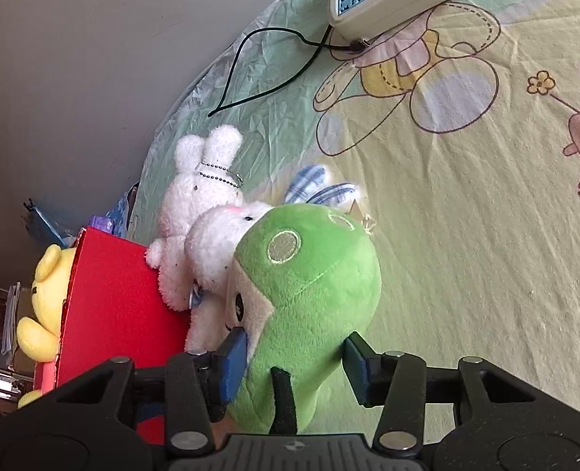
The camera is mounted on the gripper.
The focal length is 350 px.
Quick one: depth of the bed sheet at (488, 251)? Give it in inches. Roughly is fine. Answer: It's roughly 6 in from the lens.
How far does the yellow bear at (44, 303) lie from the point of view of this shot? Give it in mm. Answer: About 241 mm.
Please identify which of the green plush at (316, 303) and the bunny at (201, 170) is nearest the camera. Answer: Closer: the green plush
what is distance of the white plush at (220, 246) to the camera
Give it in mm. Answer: 209 mm or so.
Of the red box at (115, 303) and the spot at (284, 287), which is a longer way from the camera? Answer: the red box at (115, 303)
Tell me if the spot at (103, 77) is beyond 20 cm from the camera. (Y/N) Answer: Y
